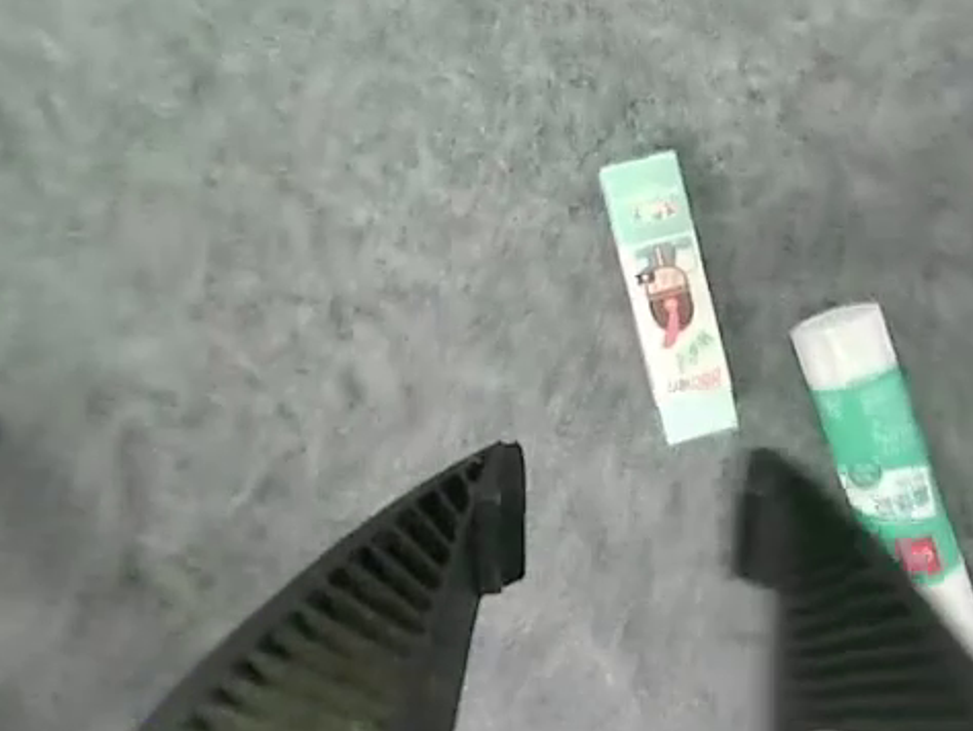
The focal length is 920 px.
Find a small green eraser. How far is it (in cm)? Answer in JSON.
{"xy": [645, 191], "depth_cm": 19.3}
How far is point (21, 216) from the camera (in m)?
0.20
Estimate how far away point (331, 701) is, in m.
0.08
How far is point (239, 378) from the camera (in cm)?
20.3
